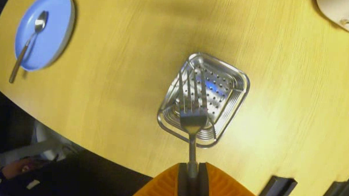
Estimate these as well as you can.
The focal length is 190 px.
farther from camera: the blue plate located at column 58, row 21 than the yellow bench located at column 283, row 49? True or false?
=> true
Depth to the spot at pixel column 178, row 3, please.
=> 28.6 cm
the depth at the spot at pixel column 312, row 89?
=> 25.5 cm
